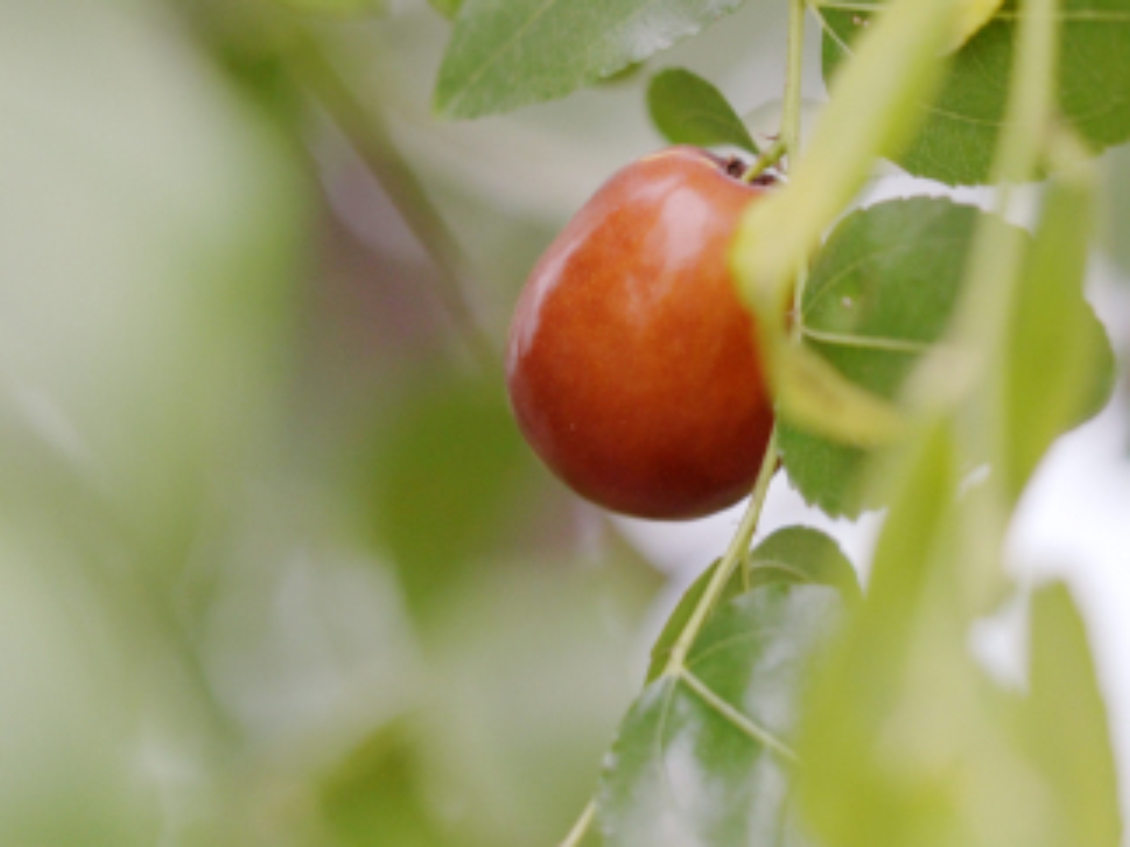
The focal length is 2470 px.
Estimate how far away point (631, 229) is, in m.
0.204
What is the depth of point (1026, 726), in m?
0.134
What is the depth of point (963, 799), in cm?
13.2
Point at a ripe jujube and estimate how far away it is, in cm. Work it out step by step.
Location: (645, 344)
Edges: (641, 516), (652, 155)
Size in the image = sqrt((652 - 641)^2 + (516 - 155)^2) = 361 px
Physical size: about 2.9 cm
Distance from the camera = focal length * physical size / size in the image = 2470 * 2.9 / 361 = 19.8 cm
